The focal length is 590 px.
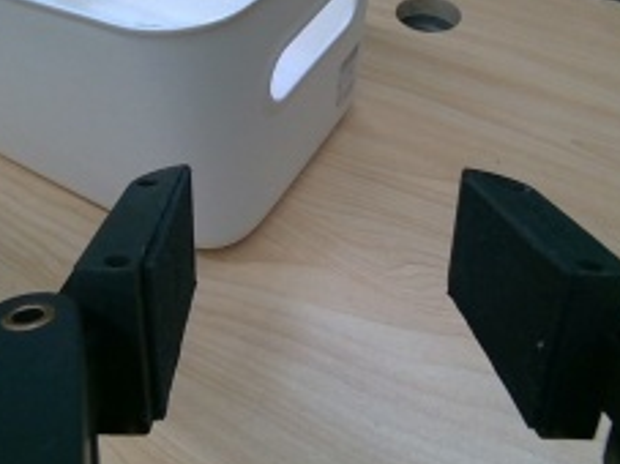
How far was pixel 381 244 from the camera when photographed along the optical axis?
0.324 m

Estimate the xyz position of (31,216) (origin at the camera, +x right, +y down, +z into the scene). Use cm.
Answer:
(-16.0, -0.9, 33.1)

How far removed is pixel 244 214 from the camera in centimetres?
29.4

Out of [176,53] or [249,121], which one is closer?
[176,53]

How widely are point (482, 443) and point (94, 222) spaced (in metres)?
0.227

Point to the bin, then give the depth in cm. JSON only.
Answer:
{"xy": [107, 42], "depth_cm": 20.5}

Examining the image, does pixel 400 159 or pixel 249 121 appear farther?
pixel 400 159

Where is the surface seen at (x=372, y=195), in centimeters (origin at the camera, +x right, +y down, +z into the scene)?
(3.6, -2.2, 34.5)

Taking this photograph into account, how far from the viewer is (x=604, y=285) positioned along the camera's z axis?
75mm

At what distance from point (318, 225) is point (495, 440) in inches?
5.38

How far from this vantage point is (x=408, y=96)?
1.301 feet

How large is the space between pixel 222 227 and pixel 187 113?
80mm

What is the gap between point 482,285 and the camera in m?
0.097

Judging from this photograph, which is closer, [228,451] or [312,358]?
[228,451]

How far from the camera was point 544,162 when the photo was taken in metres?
0.362

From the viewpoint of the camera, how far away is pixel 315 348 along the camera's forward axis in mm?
288

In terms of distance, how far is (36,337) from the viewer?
0.211ft

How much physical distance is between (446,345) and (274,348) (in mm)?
82
